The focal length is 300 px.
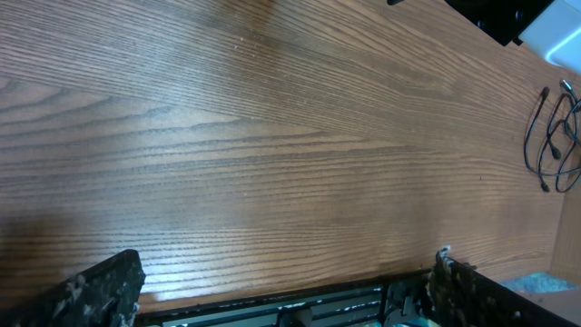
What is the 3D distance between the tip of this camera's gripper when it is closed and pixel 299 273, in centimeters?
30.2

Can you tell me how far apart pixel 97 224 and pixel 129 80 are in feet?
0.432

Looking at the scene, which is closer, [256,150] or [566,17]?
[566,17]

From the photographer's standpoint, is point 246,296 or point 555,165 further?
point 555,165

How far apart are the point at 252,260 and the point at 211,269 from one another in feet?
0.155

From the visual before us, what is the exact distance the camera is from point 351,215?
408mm

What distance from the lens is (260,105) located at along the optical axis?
0.321 meters

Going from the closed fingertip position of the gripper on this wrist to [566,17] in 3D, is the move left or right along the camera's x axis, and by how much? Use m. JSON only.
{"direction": "right", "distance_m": 0.124}

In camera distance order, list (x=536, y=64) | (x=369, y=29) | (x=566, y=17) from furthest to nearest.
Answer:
(x=536, y=64)
(x=369, y=29)
(x=566, y=17)

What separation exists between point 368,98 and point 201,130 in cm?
22.2

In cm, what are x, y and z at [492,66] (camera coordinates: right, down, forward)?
(36.0, -17.4, 52.3)

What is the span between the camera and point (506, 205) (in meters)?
0.615

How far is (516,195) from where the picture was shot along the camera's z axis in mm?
633

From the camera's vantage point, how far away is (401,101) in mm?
424

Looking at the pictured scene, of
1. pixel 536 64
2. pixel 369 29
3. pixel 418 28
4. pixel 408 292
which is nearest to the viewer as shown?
pixel 369 29

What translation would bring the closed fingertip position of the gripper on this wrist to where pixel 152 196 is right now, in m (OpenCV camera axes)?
(-0.132, -0.002, 0.185)

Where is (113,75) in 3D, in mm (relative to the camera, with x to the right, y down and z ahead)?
(-154, -76, 252)

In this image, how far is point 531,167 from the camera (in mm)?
648

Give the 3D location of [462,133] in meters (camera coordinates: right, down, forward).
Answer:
(0.295, -0.052, 0.506)

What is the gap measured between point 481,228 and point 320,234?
39.4 cm

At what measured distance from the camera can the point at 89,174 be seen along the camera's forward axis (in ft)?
0.831

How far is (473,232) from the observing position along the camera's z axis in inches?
22.36

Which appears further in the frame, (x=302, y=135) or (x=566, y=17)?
(x=302, y=135)

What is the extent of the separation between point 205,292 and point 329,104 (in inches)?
10.26

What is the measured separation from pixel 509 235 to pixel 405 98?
1.499 ft

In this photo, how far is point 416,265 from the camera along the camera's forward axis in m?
0.494

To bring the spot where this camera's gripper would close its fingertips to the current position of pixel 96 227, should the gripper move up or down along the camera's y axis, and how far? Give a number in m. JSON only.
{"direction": "down", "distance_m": 0.023}
